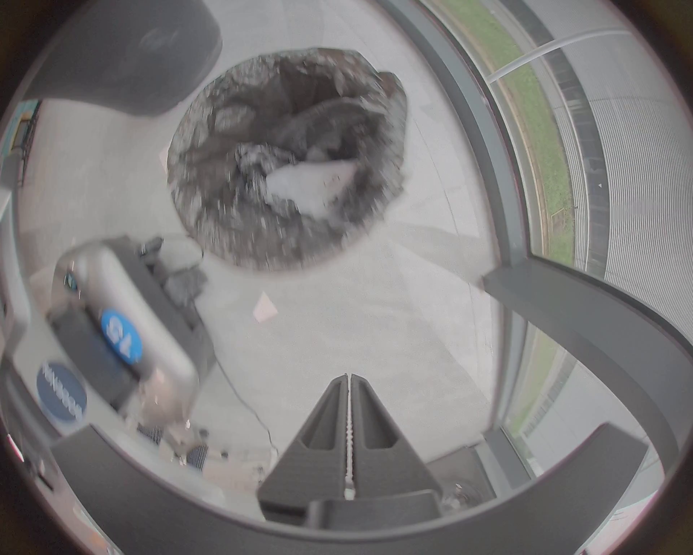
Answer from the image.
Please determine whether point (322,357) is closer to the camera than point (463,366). Yep
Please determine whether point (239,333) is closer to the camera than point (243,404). Yep
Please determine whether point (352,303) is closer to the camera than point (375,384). Yep
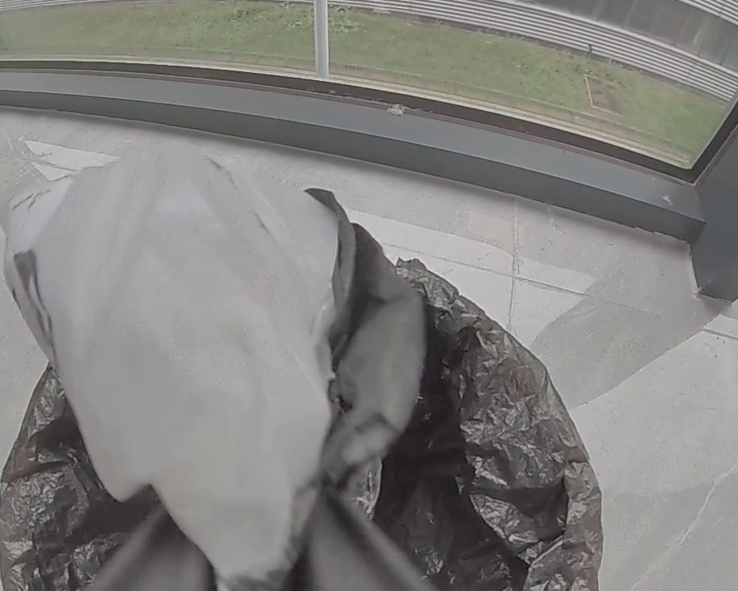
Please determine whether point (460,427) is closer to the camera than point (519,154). Yep
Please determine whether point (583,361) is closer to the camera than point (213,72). Yep
